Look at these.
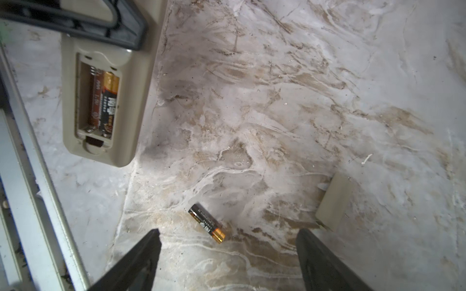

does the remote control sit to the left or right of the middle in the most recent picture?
left
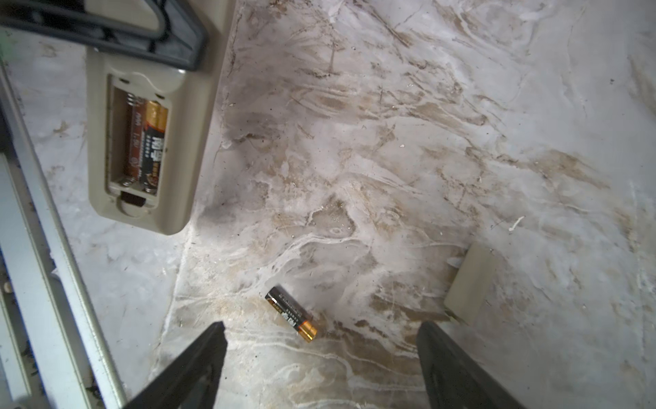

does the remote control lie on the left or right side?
left
